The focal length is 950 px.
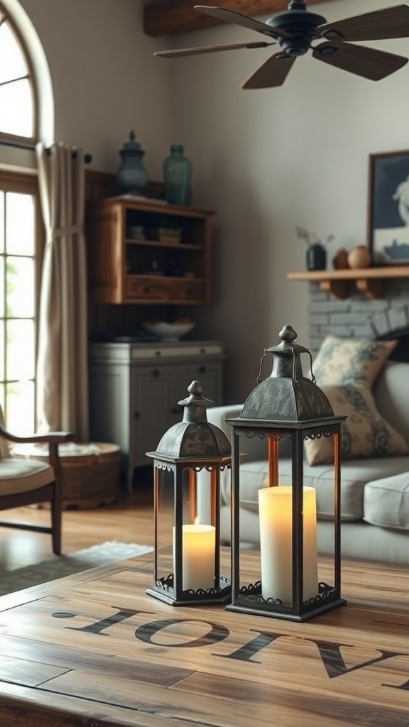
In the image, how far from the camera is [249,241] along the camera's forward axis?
6574mm

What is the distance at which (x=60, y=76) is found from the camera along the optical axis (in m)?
5.89

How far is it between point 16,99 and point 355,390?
295 centimetres

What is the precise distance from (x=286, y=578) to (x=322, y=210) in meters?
4.72

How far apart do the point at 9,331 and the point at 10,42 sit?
173 centimetres

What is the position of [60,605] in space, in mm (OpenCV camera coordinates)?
(-275, 464, 1825)

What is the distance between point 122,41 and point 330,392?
3.37 meters

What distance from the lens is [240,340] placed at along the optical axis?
666cm

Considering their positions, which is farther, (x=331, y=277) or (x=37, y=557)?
(x=331, y=277)

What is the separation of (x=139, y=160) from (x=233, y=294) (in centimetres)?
117

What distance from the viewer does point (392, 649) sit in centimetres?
157

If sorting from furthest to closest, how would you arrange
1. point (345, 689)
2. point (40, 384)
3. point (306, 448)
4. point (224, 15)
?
point (40, 384)
point (306, 448)
point (224, 15)
point (345, 689)

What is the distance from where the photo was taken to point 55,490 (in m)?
4.31

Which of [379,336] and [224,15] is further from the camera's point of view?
[379,336]

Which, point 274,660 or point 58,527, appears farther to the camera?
point 58,527

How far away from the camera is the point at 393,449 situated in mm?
4145

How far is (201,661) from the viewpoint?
1498mm

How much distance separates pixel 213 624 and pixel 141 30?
5636 millimetres

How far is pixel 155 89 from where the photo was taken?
22.0 ft

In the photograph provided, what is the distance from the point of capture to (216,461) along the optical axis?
73.0 inches

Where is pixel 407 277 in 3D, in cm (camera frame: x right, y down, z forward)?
(121, -51, 569)

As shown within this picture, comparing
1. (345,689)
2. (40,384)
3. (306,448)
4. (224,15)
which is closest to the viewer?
(345,689)

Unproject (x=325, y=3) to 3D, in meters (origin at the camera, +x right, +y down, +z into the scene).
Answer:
(0.77, -2.30, 6.10)
